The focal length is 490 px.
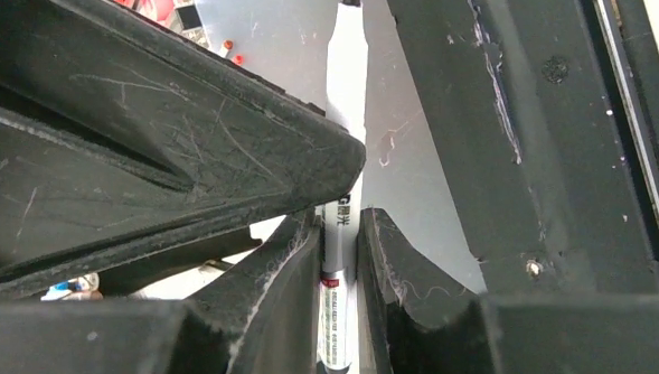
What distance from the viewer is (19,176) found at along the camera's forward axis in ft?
0.297

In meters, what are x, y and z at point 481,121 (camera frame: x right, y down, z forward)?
(0.098, -0.042, 0.306)

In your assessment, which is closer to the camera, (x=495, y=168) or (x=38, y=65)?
(x=38, y=65)

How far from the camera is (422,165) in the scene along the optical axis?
14.65 inches

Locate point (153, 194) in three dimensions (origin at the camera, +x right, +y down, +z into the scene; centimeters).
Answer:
(-3.4, 0.1, 9.6)

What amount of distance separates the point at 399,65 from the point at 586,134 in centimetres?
14.5

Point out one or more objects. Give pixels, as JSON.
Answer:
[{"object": "marker", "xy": [346, 87]}]

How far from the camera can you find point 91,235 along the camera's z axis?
0.312 ft

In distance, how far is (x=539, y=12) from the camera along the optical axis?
24.5 cm

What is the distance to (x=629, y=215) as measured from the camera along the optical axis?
9.77 inches

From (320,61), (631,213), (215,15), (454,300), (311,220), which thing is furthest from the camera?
(215,15)

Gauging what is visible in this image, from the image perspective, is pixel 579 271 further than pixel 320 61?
No

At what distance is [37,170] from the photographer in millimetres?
91

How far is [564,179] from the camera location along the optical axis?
0.272m

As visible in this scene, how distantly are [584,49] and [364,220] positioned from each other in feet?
0.588

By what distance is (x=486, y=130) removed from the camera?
0.305 m

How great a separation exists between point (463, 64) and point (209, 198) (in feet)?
0.794

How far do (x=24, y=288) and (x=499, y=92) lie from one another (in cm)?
26.0
